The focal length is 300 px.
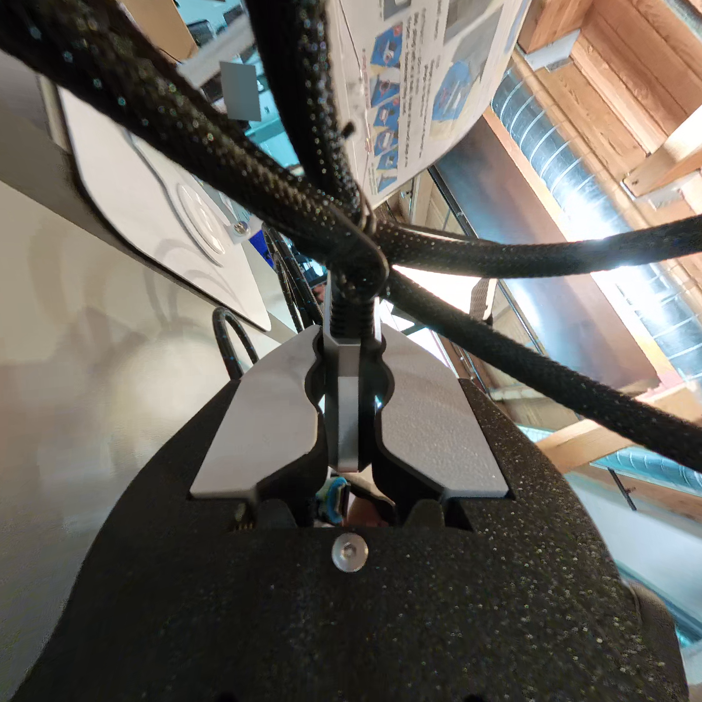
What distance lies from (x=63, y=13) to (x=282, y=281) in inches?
4.86

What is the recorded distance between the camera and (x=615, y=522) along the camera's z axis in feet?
9.53

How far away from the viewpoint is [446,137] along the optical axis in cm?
39.1

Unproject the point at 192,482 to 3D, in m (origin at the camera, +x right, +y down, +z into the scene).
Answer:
(-0.035, 0.029, 0.065)

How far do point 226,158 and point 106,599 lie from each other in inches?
2.85

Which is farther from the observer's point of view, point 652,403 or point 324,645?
point 652,403

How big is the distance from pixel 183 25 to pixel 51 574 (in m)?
2.05

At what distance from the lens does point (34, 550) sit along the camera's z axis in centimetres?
7.3

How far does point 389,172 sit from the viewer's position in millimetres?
376

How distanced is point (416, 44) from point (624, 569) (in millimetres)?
3582

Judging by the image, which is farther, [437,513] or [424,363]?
[424,363]

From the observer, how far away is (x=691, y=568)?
212.0 cm

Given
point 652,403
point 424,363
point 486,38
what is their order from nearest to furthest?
point 424,363
point 486,38
point 652,403

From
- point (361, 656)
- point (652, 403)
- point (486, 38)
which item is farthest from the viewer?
point (652, 403)

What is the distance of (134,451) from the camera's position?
11.1 centimetres

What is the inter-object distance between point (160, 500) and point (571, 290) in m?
2.67

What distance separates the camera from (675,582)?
2.08m

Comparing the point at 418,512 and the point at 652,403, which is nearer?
the point at 418,512

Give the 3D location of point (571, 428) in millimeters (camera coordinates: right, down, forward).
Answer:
(1374, 479, 1859)

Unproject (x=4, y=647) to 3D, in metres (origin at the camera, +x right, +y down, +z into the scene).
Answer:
(-0.072, 0.062, 0.062)

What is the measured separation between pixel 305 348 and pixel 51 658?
3.30 inches

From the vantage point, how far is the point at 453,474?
6.6 centimetres

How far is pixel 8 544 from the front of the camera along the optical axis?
0.227 ft
